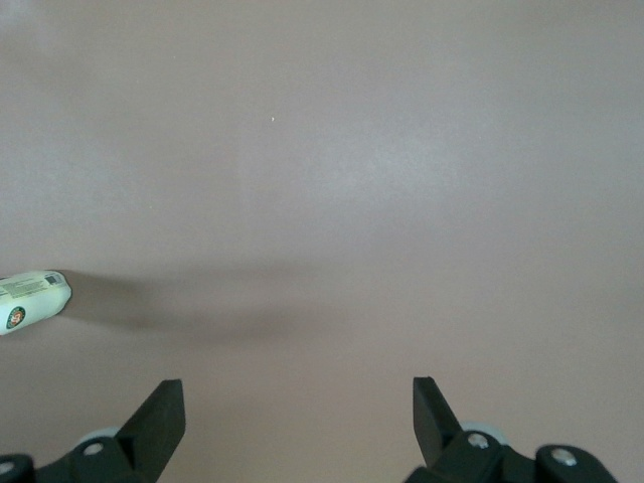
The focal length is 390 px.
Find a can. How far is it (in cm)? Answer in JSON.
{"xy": [31, 301], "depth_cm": 51.2}
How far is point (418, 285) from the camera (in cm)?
60.7
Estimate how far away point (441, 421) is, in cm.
11.6
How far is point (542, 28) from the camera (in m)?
0.57
